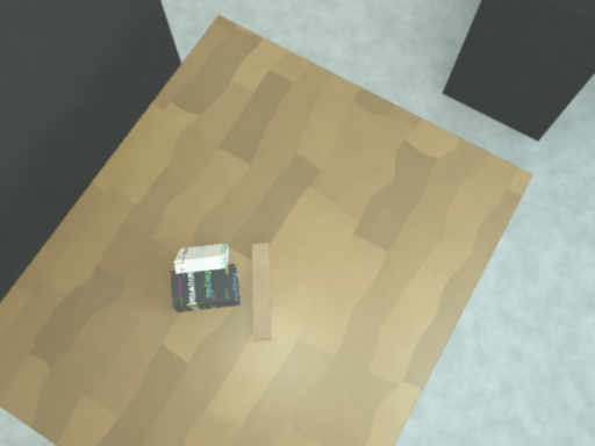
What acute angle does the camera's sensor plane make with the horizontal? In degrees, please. 19
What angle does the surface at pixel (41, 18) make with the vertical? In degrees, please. 0
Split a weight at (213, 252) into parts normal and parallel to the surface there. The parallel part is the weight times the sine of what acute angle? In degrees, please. 56
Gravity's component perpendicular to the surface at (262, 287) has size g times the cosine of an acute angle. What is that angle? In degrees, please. 0
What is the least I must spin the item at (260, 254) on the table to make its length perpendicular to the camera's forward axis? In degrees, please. 88
